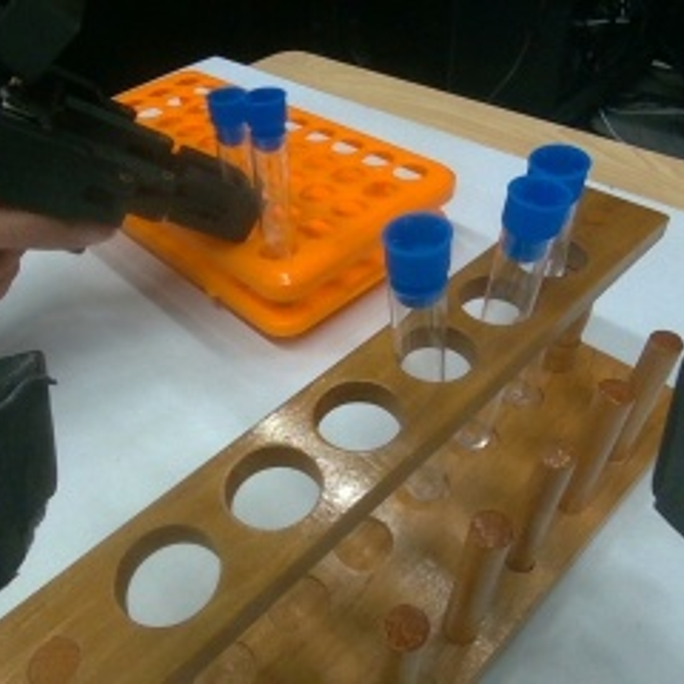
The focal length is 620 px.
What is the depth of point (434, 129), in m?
0.450
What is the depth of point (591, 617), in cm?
19.8
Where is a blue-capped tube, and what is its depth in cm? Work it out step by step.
Position in the image: (417, 235)
Opposite edges: (389, 297), (446, 297)
Apparent span = 446 − 389 = 57 px
Actual span ≈ 1.4 cm
Distance from the camera = focal length × actual span / apparent span = 620 × 1.4 / 57 = 15.2 cm
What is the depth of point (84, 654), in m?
0.121
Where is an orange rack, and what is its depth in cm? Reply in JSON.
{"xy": [363, 180], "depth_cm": 31.4}
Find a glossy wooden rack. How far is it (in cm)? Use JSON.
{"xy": [323, 611], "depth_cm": 19.3}
